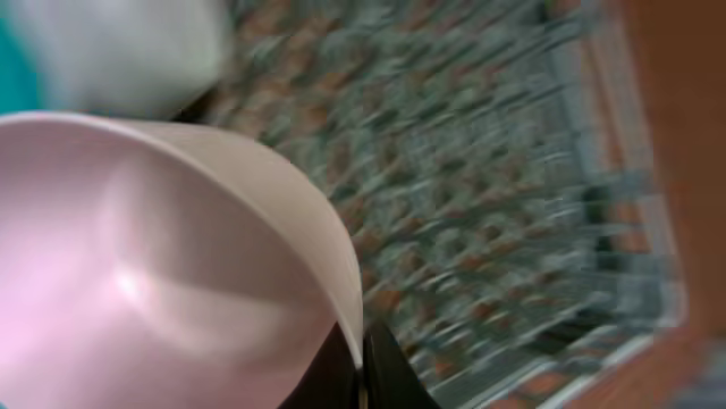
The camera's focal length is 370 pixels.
Compute the depth of the white bowl seen at x=170, y=261 in camera coordinates. -> 12.6 cm or so.
Compute the depth of the spot at x=230, y=73 in camera coordinates. -> 32.1 cm or so.
Compute the depth of the spot at x=693, y=27 in camera coordinates. -> 48.5 cm or so.
